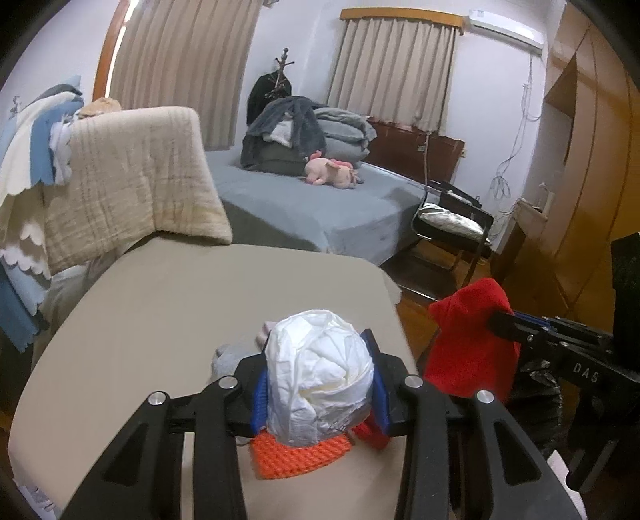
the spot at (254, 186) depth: 1.070 m
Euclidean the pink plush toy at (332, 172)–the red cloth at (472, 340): 1.267 m
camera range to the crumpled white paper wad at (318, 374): 0.080 m
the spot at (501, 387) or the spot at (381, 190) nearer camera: the spot at (501, 387)
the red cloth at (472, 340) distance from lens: 0.171 m
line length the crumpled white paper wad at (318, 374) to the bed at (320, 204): 0.942 m
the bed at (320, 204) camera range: 0.969 m
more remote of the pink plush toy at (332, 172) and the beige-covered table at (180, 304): the pink plush toy
